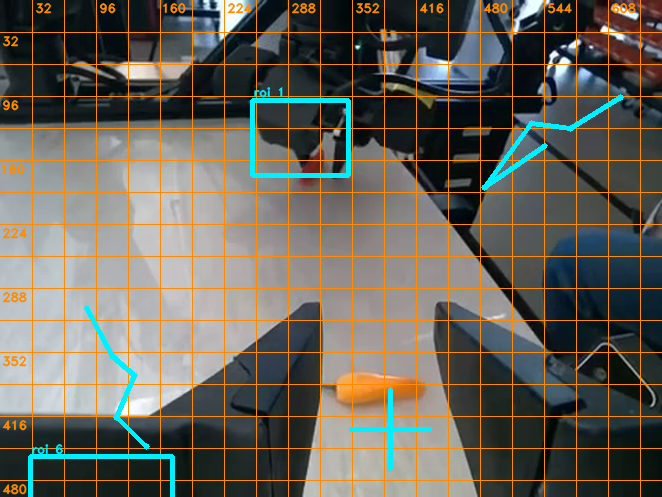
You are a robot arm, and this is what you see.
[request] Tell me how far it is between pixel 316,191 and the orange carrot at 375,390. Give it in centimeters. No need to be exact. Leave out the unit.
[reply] 22
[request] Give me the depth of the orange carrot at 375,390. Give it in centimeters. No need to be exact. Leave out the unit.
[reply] 26
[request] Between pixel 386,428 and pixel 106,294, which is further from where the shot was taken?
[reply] pixel 106,294
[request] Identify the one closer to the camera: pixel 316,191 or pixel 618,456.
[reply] pixel 618,456
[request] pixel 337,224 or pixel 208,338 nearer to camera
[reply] pixel 208,338
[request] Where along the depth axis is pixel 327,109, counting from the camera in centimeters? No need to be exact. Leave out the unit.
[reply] 33
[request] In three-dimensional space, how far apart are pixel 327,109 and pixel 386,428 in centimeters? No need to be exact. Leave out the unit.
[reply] 22
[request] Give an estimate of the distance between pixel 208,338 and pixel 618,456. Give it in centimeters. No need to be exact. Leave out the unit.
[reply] 27
